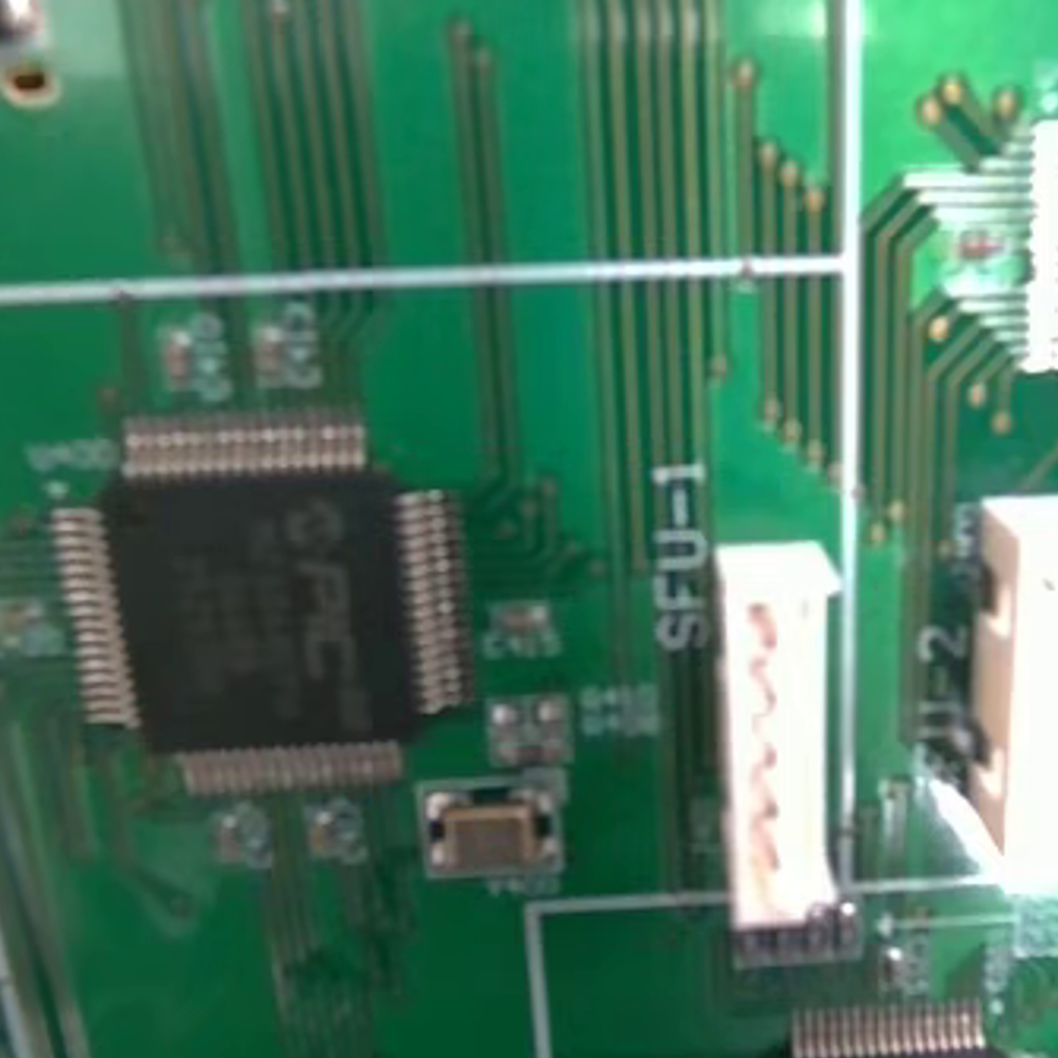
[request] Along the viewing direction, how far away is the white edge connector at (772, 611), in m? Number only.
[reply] 0.04
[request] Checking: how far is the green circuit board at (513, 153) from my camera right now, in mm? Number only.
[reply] 40
